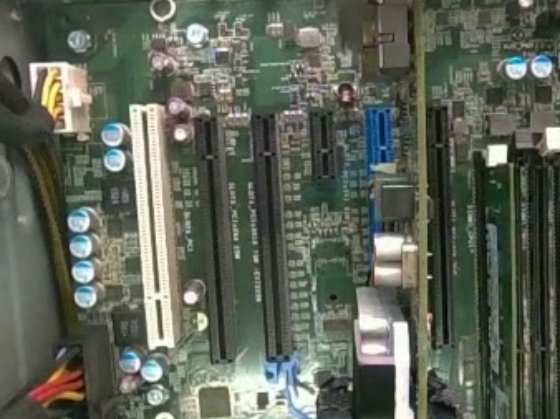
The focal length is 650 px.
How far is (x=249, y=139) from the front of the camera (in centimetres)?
24.2

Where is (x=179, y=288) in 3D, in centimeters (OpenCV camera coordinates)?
(-3.6, 2.9, 24.5)

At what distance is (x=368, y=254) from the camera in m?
0.243

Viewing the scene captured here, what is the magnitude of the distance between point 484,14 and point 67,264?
0.178m

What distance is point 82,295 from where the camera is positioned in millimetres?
241

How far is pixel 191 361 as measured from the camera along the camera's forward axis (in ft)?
0.819

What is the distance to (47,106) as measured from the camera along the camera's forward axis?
215 mm

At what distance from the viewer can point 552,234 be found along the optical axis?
0.773ft

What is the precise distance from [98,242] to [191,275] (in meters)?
0.035

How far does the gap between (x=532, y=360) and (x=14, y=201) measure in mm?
195

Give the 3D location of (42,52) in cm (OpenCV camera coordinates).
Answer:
(-8.5, -5.7, 24.4)

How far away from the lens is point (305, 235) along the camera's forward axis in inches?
9.60

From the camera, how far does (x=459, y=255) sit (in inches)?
9.45

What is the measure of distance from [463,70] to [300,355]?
12.3 centimetres

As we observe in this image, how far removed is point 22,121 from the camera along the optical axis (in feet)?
0.624

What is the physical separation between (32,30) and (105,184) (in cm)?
6.1

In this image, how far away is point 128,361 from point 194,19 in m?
0.126

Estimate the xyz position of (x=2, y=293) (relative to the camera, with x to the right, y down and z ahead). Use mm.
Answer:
(-86, 26, 214)
